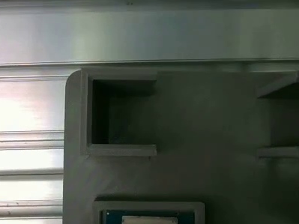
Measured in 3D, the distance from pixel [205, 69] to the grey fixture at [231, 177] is 6.4 cm.
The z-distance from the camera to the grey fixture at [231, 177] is 16.5 cm.
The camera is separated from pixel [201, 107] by 16.8 cm.
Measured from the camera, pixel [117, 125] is 16.3 cm away.
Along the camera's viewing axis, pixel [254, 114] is 17.0 cm out.
